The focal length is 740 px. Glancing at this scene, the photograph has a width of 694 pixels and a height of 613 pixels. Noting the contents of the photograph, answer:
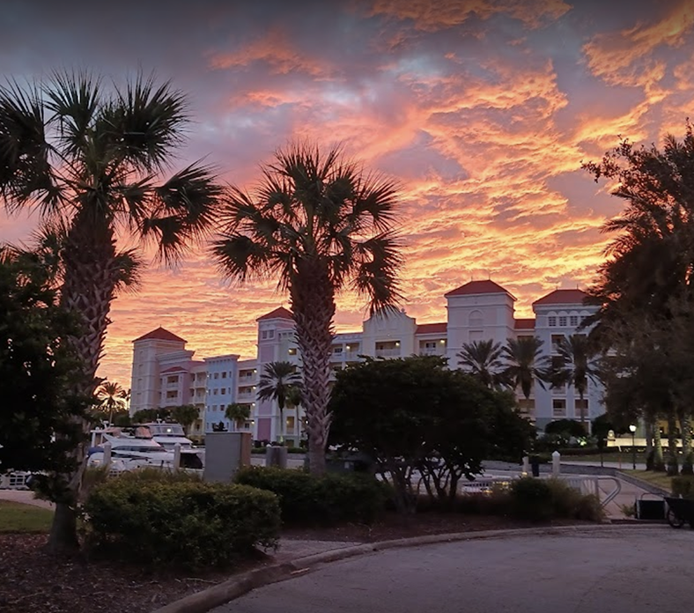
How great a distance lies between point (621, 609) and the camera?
26.6 feet

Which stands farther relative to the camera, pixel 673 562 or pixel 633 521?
pixel 633 521

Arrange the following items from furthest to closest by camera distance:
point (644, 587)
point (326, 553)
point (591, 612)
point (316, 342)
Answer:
point (316, 342) > point (326, 553) > point (644, 587) > point (591, 612)

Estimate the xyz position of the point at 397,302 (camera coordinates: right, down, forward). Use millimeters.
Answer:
(1105, -86, 16188)

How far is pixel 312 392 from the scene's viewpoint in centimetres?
1526

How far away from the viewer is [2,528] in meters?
12.2

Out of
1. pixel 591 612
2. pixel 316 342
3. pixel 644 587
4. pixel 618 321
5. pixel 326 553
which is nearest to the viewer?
pixel 591 612

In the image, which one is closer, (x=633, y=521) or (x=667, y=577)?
(x=667, y=577)

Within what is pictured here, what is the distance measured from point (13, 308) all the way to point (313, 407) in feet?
28.9

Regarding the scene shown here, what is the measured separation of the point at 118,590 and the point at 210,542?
4.69 ft

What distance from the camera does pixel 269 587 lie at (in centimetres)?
888

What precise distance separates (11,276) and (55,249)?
3.61m

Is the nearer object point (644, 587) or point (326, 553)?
point (644, 587)

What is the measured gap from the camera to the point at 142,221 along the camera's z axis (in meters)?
10.7

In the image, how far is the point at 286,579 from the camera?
9492 mm

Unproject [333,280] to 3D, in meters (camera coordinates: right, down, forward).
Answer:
(-0.29, -0.55, 15.79)

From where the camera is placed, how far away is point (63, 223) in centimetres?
1014

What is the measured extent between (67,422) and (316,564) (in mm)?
4534

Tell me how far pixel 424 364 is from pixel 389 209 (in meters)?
3.43

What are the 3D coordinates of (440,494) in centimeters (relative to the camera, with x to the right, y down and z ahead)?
(212, 426, 1681)

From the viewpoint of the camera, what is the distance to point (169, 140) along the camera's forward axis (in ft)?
34.2

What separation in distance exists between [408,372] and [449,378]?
91 cm

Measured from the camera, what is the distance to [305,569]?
402 inches
